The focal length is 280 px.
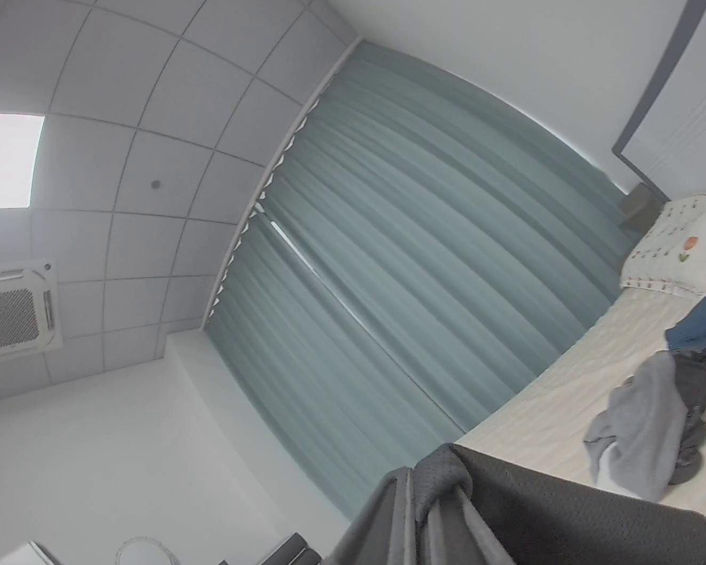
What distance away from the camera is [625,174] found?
90.6 centimetres

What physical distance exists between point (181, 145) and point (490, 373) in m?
2.547

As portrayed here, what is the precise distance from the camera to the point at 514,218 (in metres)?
1.371

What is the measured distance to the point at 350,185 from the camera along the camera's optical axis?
197.4 centimetres

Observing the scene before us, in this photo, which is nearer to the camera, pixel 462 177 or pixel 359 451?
pixel 462 177

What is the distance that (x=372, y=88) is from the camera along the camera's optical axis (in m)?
1.888

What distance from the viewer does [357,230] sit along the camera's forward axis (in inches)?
76.29

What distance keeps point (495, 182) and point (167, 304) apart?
9.896 ft

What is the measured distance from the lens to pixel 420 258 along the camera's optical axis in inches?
66.29

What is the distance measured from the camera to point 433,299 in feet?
5.352

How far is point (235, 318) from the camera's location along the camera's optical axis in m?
2.779

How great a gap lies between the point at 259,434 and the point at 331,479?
83.7cm

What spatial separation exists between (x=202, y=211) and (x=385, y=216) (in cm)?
156.2

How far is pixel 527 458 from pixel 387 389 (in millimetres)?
1314

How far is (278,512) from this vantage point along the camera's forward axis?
194.7 centimetres

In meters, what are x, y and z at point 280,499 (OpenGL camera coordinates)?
(-0.734, -1.877, -2.021)

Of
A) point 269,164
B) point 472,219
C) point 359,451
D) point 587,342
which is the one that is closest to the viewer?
point 587,342

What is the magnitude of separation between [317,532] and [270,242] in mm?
2592

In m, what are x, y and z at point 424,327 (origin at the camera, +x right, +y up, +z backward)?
(0.442, -0.279, -1.663)

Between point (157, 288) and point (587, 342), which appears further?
point (157, 288)

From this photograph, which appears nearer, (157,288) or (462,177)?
(462,177)

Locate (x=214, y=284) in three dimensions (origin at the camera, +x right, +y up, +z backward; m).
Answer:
(-1.486, 0.013, -2.891)

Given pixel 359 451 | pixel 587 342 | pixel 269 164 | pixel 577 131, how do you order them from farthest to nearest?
1. pixel 269 164
2. pixel 359 451
3. pixel 577 131
4. pixel 587 342
